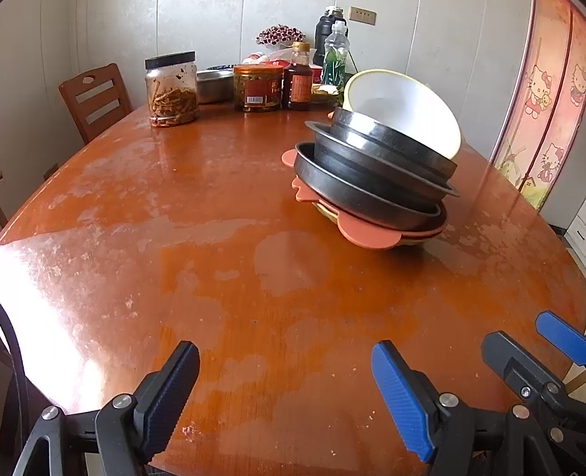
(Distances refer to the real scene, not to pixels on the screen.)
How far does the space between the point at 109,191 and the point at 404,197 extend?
0.31m

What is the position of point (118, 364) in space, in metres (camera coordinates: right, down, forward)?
(-0.105, 0.073, 0.128)

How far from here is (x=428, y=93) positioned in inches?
8.95

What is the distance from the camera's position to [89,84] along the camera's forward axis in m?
0.82

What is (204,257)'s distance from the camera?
201 mm

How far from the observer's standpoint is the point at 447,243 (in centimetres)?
24.3

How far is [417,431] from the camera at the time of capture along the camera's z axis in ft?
0.20

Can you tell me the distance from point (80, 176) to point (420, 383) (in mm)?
443

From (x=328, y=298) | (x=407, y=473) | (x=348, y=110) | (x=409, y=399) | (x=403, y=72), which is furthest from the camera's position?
(x=403, y=72)

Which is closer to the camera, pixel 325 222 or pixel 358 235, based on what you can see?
pixel 358 235

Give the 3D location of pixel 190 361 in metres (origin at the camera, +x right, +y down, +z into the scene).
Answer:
(-0.041, 0.048, 0.094)

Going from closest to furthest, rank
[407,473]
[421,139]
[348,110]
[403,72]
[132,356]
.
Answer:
1. [407,473]
2. [132,356]
3. [348,110]
4. [421,139]
5. [403,72]

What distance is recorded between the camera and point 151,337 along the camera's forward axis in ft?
0.48

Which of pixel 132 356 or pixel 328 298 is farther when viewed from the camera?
pixel 328 298

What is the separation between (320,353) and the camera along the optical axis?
150 millimetres

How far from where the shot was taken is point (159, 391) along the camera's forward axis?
0.07 m

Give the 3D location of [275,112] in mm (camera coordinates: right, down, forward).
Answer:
(-34, -256, 518)

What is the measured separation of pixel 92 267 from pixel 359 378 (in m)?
0.22

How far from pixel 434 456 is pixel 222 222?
0.22 metres

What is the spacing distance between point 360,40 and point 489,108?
87.5 centimetres

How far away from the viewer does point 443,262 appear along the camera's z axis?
0.22 meters

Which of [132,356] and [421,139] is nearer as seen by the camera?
[132,356]

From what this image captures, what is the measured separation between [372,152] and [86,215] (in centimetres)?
28.2
